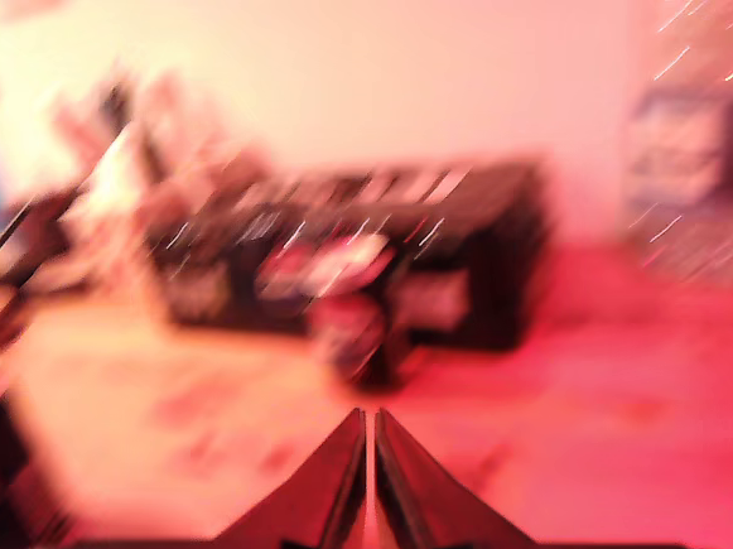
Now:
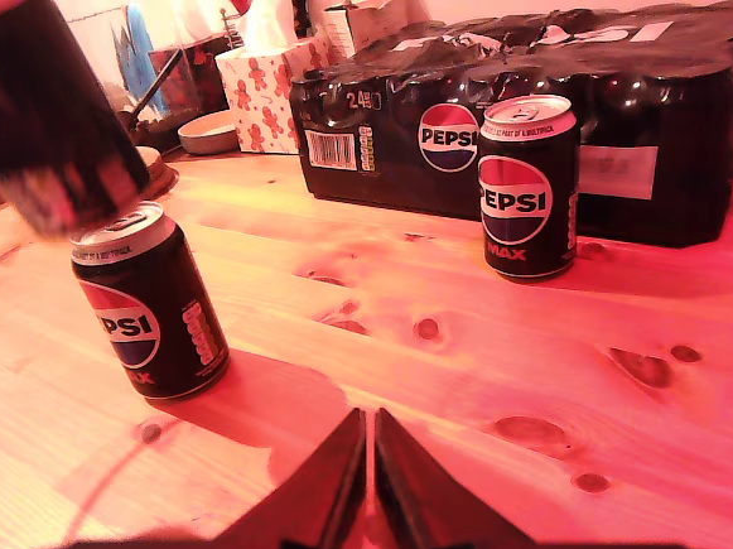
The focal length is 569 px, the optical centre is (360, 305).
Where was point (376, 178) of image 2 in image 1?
[230, 314]
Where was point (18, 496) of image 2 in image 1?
out of view
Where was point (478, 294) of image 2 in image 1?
[326, 419]
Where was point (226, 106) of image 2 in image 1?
[81, 254]
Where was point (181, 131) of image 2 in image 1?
[34, 277]
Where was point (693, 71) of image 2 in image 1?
[476, 219]
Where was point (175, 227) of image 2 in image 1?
[13, 383]
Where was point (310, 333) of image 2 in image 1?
[163, 478]
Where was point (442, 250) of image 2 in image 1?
[294, 379]
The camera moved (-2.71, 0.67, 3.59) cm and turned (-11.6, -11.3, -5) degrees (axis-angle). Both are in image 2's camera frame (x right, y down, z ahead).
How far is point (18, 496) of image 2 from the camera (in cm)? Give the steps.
Same point in image 1: out of view, so can't triangulate
Estimated depth ≈ 32.6 cm
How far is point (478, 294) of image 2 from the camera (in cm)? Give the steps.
Same point in image 1: (326, 419)
Lens distortion: small
Without the rotation = (326, 419) rotated by (11.6, 11.3, 5) degrees = (434, 304)
Disparity in x = 434 - 478 = -44 px
Pixels from centre = 434 - 360 = 74 px
Depth = (focal length × move right - pixels from centre × move ahead) / disparity = (569 × (-2.71) - 74 × 3.59) / (-44) = (-1541.99 - 265.66) / (-44) = -1807.65 / (-44) = 41.1 cm
